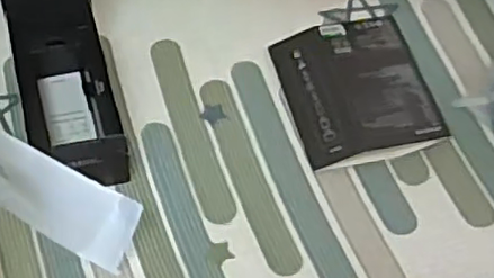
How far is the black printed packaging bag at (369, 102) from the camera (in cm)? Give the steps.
Edge pixels: (332, 24), (381, 153)
Physical span ≈ 15.9 cm
Apparent span = √((381 - 332)² + (153 - 24)²) = 138 px
Focal length ≈ 720 px
Distance from the camera = focal length × physical span / apparent span = 720 × 15.9 / 138 = 83.0 cm
